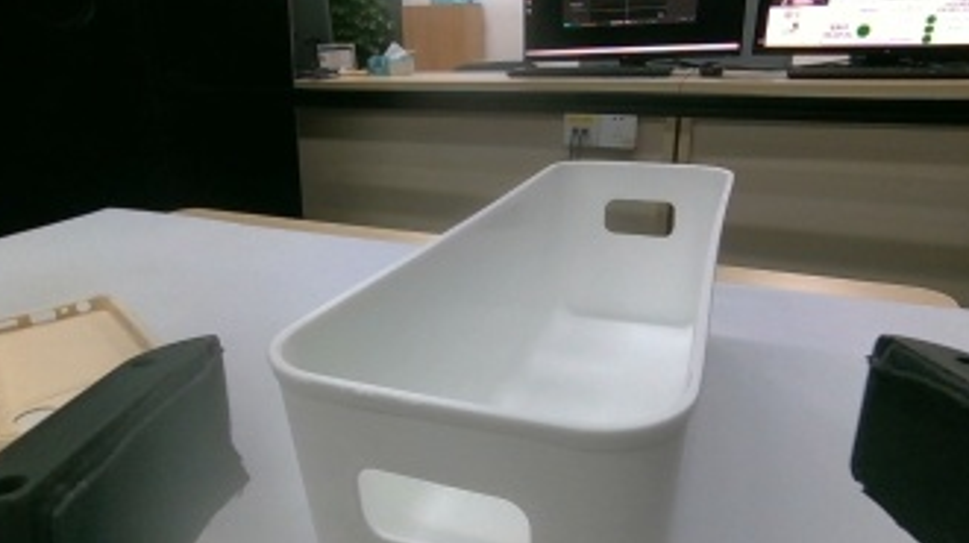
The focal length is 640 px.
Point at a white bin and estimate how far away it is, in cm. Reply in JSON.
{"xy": [491, 380], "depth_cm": 30.2}
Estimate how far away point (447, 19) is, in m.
4.087
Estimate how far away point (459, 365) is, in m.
0.264
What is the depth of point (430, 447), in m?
0.134
